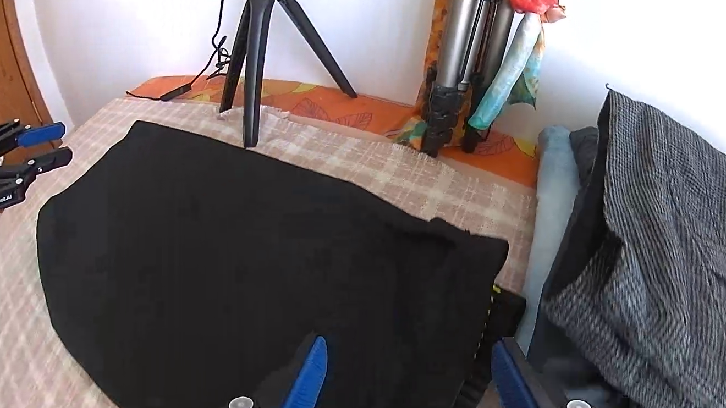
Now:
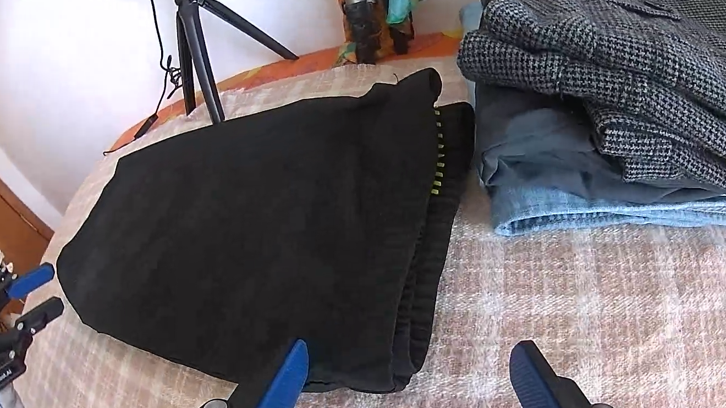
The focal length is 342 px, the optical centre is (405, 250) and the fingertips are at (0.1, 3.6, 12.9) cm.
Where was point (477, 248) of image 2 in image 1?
out of view
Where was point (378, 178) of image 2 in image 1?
[414, 345]
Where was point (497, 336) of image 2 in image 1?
out of view
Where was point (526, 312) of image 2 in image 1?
out of view
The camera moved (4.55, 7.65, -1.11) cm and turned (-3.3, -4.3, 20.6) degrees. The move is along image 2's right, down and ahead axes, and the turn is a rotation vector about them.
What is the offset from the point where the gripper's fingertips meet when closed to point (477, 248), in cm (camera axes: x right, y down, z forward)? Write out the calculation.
Match in image 1: out of view, so can't triangulate
Depth by eye ≈ 17.0 cm
Right of the camera = (x − centre x) × depth ÷ focal length = (477 − 405) × 17.0 ÷ 342 = 3.6 cm
Down from the camera = (y − centre y) × depth ÷ focal length = (248 − 250) × 17.0 ÷ 342 = -0.1 cm
Offset = (right, down, depth) − fingertips = (3.6, -0.1, 17.0) − (0.1, 3.6, 12.9) = (3.5, -3.7, 4.1) cm
Between the fingers? no
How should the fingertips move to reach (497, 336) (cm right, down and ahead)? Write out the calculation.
Match in image 1: out of view, so can't triangulate
Depth by eye ≈ 14.4 cm
Right of the camera ≈ 4.1 cm
Down from the camera ≈ 3.8 cm
Offset = (right, down, depth) − fingertips = (4.1, 3.8, 14.4) − (0.1, 3.6, 12.9) = (4.0, 0.2, 1.5) cm
Between the fingers? maybe
